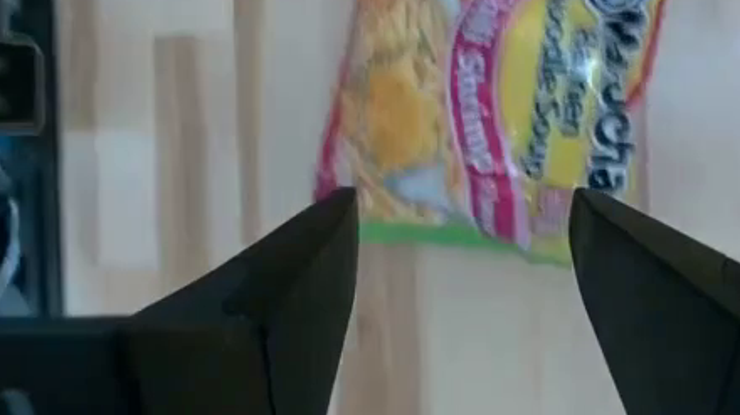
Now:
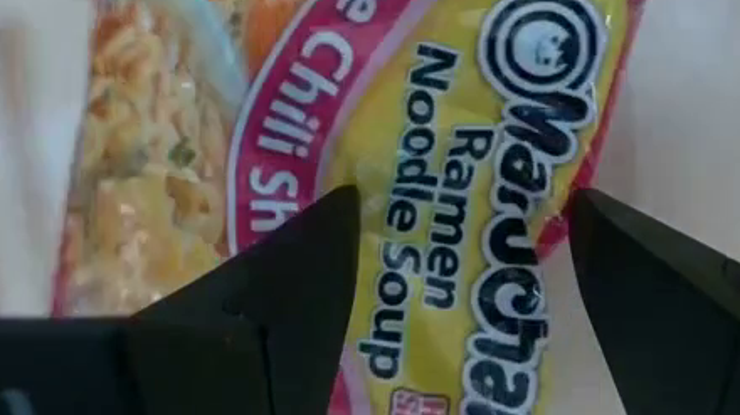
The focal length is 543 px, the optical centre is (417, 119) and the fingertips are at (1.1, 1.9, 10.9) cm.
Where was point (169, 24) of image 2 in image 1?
out of view
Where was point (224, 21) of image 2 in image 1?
out of view
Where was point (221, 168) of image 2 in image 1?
[442, 54]
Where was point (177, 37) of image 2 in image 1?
out of view
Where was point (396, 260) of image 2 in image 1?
[544, 110]
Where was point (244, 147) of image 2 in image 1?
[457, 41]
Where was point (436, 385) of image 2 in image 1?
[566, 183]
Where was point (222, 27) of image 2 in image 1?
out of view
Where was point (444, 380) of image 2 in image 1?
[572, 179]
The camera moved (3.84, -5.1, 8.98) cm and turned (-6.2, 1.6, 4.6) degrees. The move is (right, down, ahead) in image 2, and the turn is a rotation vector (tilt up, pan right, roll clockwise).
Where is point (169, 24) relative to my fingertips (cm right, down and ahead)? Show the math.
In image 1: out of view, so can't triangulate
Estimated depth ≈ 10.2 cm
Right of the camera = (x - centre x) × depth / focal length = (169 - 417) × 10.2 / 543 = -4.7 cm
Down from the camera = (y - centre y) × depth / focal length = (24 - 119) × 10.2 / 543 = -1.8 cm
Offset = (right, down, depth) - fingertips = (-4.7, -1.8, 10.2) - (1.1, 1.9, 10.9) = (-5.8, -3.7, -0.7) cm
Would closing now pinch that exact spot? no
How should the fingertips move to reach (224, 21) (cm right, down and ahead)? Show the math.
In image 1: out of view, so can't triangulate
Estimated depth ≈ 9.9 cm
Right of the camera = (x - centre x) × depth / focal length = (224 - 417) × 9.9 / 543 = -3.5 cm
Down from the camera = (y - centre y) × depth / focal length = (21 - 119) × 9.9 / 543 = -1.8 cm
Offset = (right, down, depth) - fingertips = (-3.5, -1.8, 9.9) - (1.1, 1.9, 10.9) = (-4.6, -3.7, -1.0) cm
Would closing now pinch that exact spot? no
